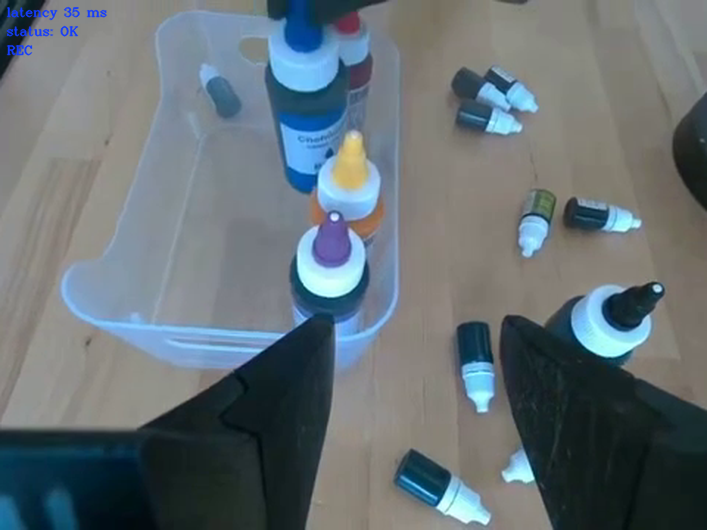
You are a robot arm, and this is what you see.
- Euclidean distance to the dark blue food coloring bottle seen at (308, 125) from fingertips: 141mm
